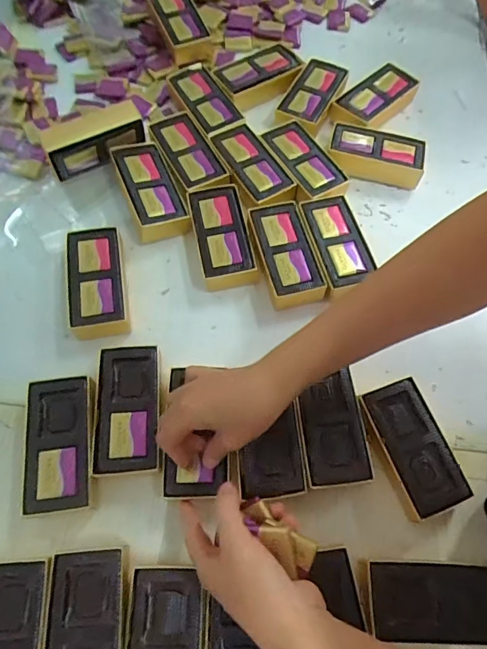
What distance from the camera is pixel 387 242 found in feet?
1.693

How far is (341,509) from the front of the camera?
0.403 m

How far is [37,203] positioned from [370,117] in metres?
0.424

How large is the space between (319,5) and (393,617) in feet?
2.595

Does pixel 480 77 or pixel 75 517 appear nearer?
pixel 75 517

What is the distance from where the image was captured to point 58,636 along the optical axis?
33.1 centimetres

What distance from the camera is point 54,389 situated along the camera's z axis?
40.4 centimetres

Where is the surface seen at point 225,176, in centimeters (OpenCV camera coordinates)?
(-2.1, -16.9, 51.0)

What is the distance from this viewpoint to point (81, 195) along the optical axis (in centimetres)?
54.1

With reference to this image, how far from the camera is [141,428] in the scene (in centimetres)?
39.2

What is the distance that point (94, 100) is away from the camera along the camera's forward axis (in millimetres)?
593

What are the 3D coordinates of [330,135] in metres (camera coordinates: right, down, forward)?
(0.112, -0.244, 0.577)

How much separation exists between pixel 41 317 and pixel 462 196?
50.8cm

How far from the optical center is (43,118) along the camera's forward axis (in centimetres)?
56.9

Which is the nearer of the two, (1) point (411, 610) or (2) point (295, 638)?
(2) point (295, 638)

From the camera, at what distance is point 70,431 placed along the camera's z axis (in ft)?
1.279

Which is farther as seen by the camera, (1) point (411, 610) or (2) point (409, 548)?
(2) point (409, 548)

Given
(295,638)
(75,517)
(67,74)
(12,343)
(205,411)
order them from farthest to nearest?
(67,74)
(12,343)
(75,517)
(205,411)
(295,638)

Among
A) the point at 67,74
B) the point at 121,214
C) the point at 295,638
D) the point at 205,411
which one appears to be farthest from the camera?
the point at 67,74

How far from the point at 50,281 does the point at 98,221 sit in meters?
0.094

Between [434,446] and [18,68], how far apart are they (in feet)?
2.280

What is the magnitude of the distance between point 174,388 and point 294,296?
0.522 ft

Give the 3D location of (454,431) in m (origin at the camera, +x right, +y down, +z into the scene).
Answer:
(0.203, 0.103, 0.432)
